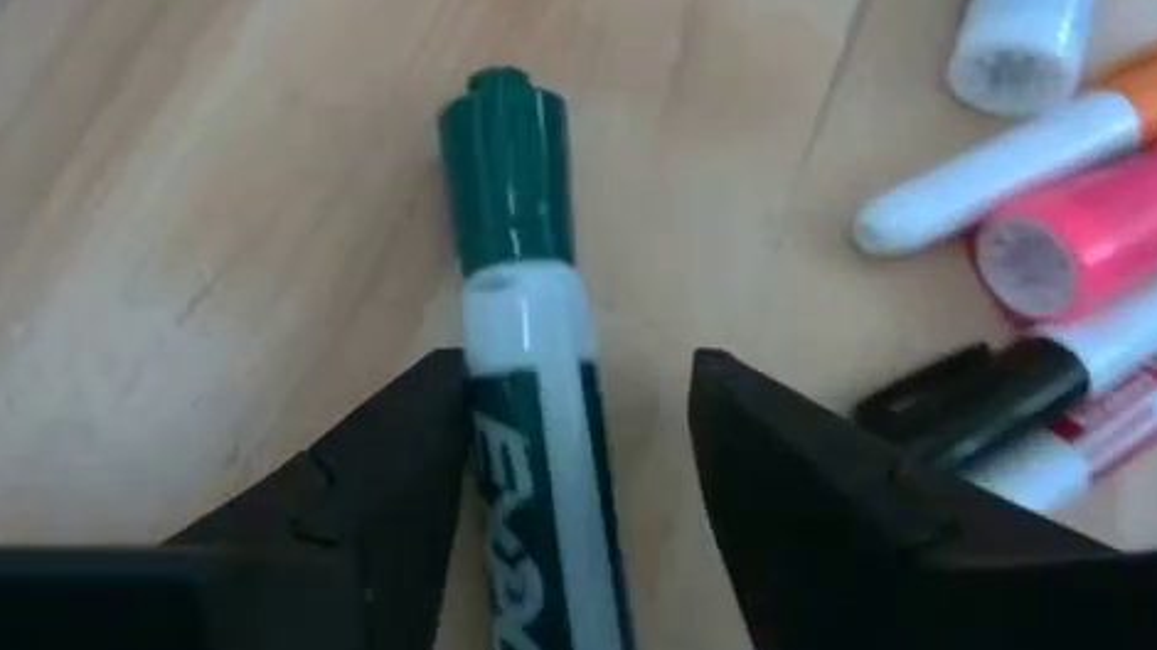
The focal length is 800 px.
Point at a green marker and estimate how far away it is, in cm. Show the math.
Pixel: (555, 555)
Opposite edges: (471, 388), (593, 372)
Size in pixels = sqrt((593 - 471)^2 + (388 - 372)^2) = 123 px
Real size ≈ 1.5 cm
Distance from the camera = focal length * real size / size in pixels = 800 * 1.5 / 123 = 9.8 cm
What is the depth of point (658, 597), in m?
0.107
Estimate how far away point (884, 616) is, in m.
0.062
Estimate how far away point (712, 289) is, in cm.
11.9
